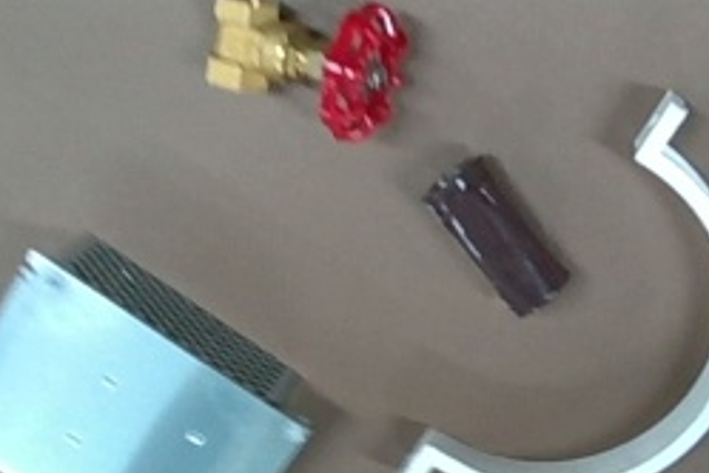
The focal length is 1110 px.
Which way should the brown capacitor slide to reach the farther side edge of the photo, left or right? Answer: left
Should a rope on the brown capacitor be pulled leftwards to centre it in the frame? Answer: yes
